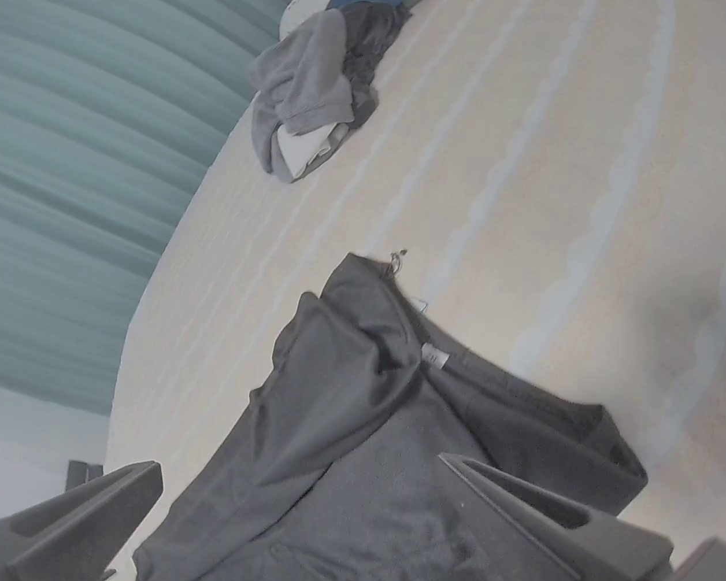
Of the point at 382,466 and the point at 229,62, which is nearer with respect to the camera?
the point at 382,466

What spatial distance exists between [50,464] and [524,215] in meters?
2.893

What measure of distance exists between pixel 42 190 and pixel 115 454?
4.603 feet

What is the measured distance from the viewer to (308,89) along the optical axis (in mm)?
314

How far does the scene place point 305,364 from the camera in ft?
0.710

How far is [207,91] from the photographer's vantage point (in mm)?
1181

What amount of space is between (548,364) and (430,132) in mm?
219

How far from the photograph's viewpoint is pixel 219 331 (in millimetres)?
405

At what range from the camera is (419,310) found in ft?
0.678

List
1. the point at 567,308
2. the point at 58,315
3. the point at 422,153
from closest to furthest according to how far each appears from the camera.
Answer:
the point at 567,308 → the point at 422,153 → the point at 58,315

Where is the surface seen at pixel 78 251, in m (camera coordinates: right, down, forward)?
(-1.554, -0.258, 1.191)

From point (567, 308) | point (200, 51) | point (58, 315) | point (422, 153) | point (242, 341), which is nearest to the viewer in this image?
point (567, 308)

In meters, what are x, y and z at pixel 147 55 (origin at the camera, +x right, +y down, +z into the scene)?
(-0.904, -1.125, 0.940)

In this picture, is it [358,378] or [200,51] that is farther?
[200,51]

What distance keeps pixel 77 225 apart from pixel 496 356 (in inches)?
74.42

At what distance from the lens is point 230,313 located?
402 millimetres

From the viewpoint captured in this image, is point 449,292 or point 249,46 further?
point 249,46

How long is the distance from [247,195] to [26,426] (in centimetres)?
256.4

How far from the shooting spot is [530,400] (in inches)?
5.41

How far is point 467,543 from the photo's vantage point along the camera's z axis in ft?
0.379

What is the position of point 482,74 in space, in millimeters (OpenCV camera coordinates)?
(119, -197, 245)

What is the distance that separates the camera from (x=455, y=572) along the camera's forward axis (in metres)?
0.111

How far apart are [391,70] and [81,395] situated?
276.5 centimetres
